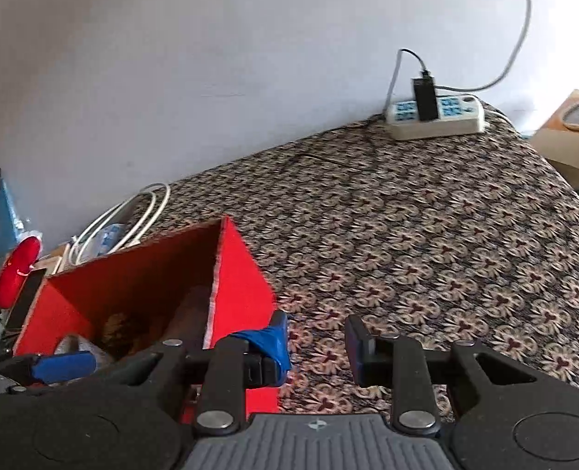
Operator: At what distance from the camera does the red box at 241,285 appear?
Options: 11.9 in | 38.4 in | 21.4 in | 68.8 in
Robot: 11.9 in
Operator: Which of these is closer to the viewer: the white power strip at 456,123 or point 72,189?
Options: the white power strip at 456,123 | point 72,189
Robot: the white power strip at 456,123
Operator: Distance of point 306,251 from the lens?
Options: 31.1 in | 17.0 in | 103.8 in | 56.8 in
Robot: 17.0 in
